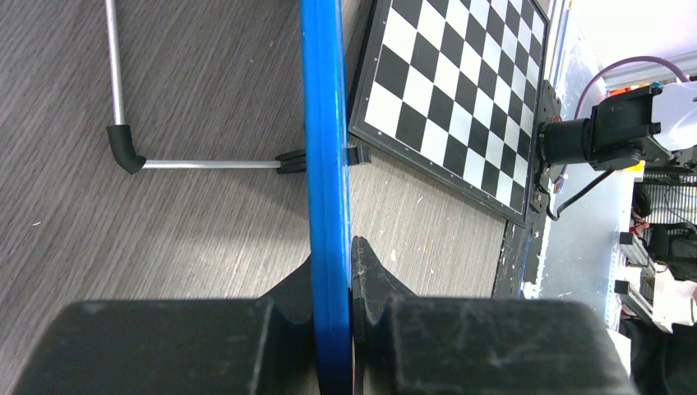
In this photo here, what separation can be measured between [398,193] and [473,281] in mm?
165

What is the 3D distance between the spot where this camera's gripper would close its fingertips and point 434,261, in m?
0.24

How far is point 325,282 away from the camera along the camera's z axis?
0.208ft

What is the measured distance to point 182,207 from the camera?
211 millimetres

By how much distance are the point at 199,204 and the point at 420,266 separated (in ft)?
0.73

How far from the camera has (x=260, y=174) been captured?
244mm

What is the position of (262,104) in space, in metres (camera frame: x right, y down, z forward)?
(-0.059, -0.066, 0.244)

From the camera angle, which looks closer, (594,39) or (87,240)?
(87,240)

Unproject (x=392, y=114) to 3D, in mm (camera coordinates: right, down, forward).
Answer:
(38, -72, 301)

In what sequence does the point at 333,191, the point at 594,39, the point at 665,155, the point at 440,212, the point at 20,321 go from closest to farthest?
the point at 333,191 → the point at 20,321 → the point at 440,212 → the point at 665,155 → the point at 594,39

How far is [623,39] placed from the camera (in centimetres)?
67.6

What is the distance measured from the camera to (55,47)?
0.17 meters

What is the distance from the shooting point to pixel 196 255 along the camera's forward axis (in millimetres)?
216

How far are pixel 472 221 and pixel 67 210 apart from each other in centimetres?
37.4

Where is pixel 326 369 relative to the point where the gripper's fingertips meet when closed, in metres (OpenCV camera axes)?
(-0.001, 0.010, -0.091)

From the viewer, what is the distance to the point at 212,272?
22.2cm

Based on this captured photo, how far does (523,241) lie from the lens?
498 millimetres

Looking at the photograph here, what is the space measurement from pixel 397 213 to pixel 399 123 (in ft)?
0.27

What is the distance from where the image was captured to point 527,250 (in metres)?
0.50

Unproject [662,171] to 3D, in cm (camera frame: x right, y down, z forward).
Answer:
(279.0, -24.9, 312.0)

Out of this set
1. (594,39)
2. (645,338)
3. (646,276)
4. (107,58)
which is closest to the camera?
(107,58)

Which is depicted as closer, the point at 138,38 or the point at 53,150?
the point at 53,150

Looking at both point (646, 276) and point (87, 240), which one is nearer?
point (87, 240)

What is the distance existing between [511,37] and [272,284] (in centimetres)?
41.7

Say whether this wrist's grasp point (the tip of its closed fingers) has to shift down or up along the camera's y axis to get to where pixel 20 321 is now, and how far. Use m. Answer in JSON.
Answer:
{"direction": "down", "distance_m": 0.039}

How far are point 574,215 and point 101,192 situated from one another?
0.69 meters

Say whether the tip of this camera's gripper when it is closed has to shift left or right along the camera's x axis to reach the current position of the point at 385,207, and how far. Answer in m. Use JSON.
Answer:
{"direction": "right", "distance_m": 0.037}
